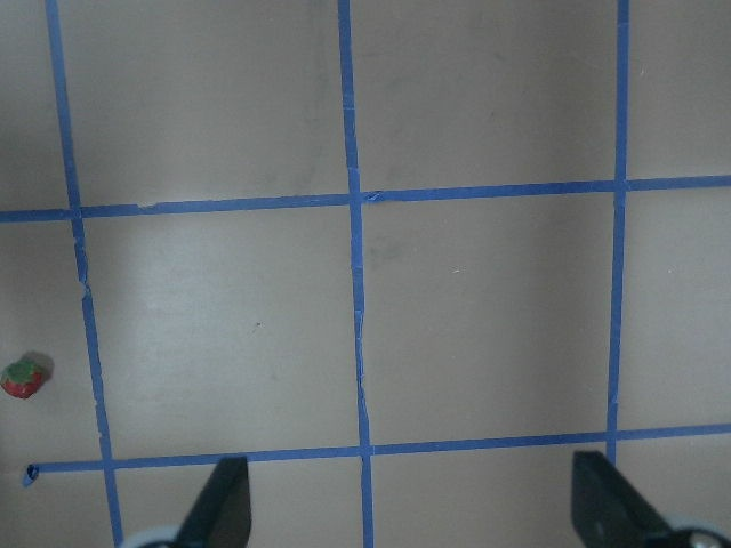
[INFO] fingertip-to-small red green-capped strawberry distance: 44.0 cm
